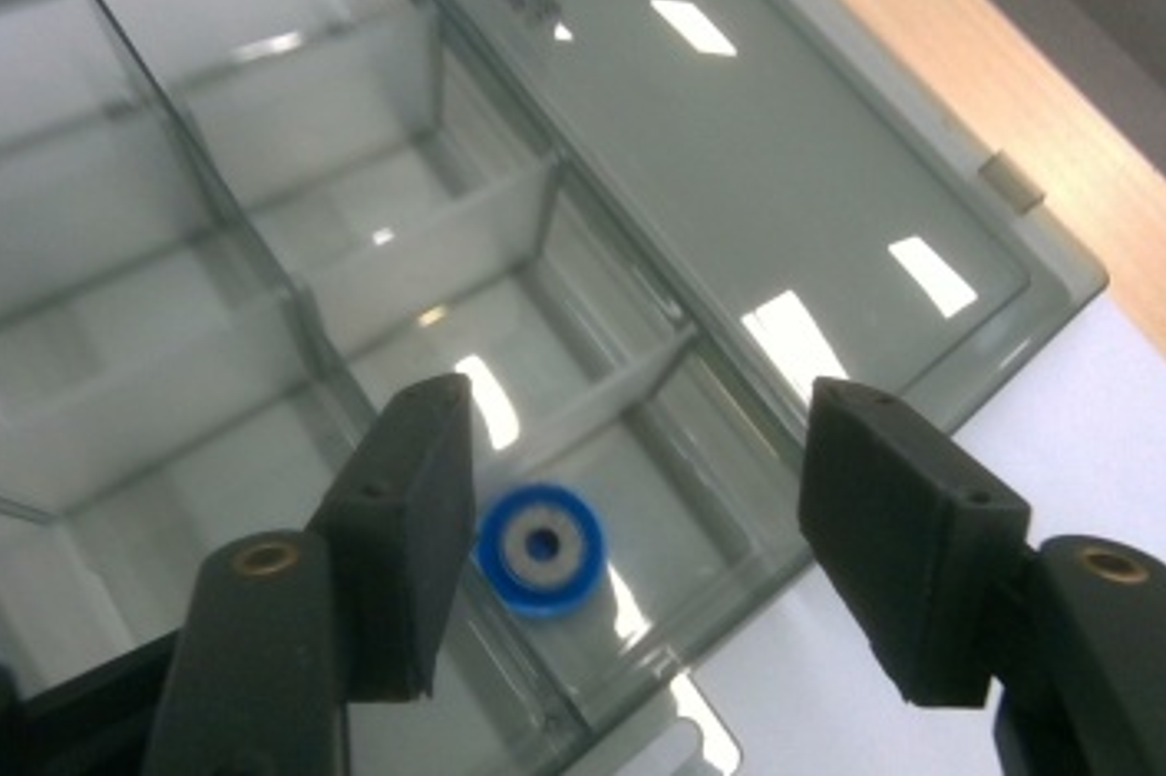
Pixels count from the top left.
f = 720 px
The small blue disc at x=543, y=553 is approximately 2.7 cm in width.
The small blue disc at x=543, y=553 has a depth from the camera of 15.8 cm.
